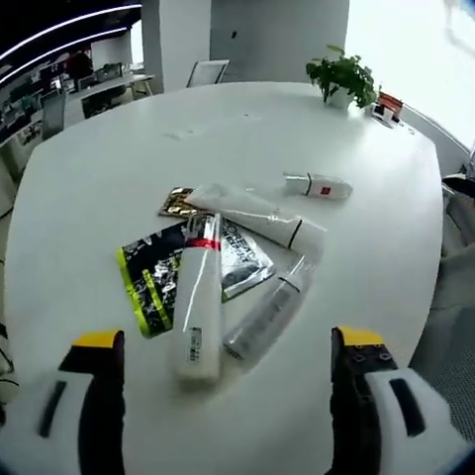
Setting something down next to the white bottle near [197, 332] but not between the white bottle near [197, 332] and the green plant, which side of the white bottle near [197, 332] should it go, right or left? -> left
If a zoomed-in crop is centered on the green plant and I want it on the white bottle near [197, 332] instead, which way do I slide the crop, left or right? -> left
